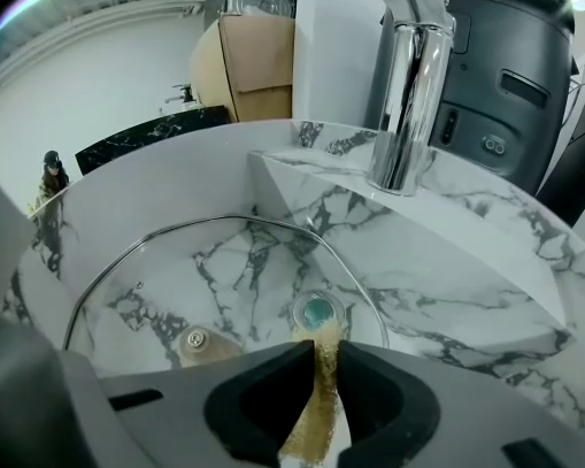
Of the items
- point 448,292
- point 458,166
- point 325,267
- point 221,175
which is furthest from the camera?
point 221,175

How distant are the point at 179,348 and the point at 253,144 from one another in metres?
0.28

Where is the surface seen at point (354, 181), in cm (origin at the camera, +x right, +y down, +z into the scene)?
(5.5, -4.9, 14.9)

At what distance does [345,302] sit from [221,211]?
0.735 feet

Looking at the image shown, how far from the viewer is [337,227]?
0.16 meters

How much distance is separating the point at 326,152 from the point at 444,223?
185 millimetres

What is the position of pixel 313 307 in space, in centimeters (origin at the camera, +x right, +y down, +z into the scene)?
(2.2, 8.5, 18.9)

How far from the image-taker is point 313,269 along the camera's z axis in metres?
0.23

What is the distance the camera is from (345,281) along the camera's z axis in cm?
18.8

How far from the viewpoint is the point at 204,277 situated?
229 millimetres

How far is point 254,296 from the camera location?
0.20m

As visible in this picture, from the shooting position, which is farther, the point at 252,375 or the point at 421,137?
the point at 421,137

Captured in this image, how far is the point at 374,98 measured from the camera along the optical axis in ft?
1.46

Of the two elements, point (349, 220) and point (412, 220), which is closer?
point (412, 220)

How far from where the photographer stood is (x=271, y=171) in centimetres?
22.0

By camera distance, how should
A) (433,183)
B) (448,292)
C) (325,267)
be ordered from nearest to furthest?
(448,292)
(433,183)
(325,267)

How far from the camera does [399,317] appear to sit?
13.8 centimetres

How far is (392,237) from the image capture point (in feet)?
0.39

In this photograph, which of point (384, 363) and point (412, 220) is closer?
point (384, 363)

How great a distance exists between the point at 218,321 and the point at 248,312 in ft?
0.12

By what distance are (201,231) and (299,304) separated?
0.612ft

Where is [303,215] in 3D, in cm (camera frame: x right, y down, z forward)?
(1.3, -2.1, 20.1)

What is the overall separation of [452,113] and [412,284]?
0.45 m
